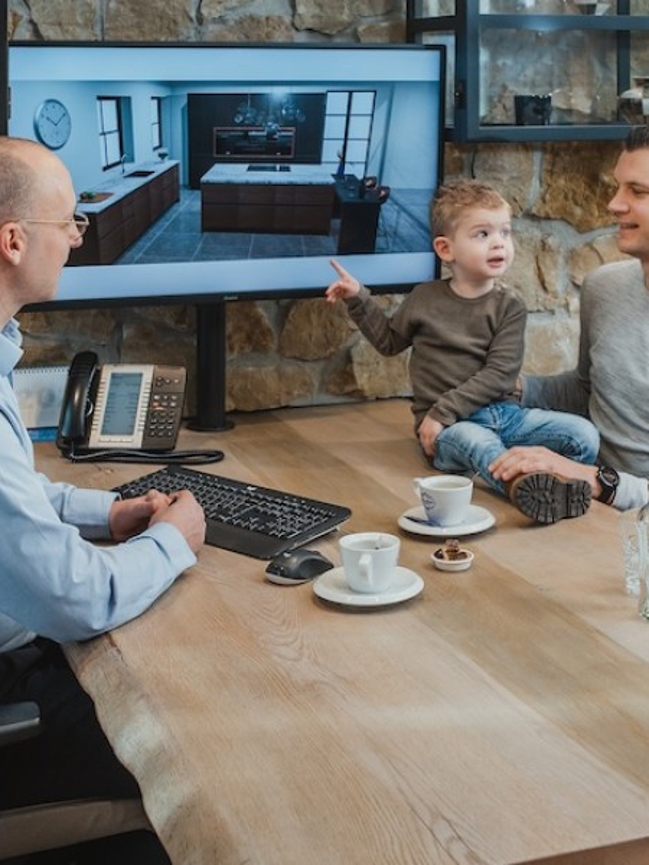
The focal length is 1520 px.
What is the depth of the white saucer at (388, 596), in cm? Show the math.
Opposite edges: (311, 588), (424, 586)
Real span across the view ~ 14.9 cm
Span in pixels = sqrt((424 - 311)**2 + (588 - 586)**2) = 113 px
Depth = focal length * real span / span in pixels = 1520 * 14.9 / 113 = 200.4 cm
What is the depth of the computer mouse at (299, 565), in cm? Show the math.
Opposite edges: (266, 579), (330, 560)
Real span across the view ~ 9.3 cm
Span in pixels = sqrt((330 - 266)**2 + (579 - 560)**2) = 67 px
Depth = focal length * real span / span in pixels = 1520 * 9.3 / 67 = 211.0 cm
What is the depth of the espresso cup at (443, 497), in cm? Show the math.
Opposite edges: (415, 488), (473, 488)
Real span across the view ~ 8.9 cm
Span in pixels = 473 - 415 = 58 px
Depth = focal length * real span / span in pixels = 1520 * 8.9 / 58 = 233.2 cm
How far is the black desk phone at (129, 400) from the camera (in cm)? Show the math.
Opposite edges: (58, 448), (221, 453)
Real span across the view ~ 32.2 cm
Span in pixels = sqrt((221 - 58)**2 + (453 - 448)**2) = 163 px
Depth = focal length * real span / span in pixels = 1520 * 32.2 / 163 = 300.3 cm
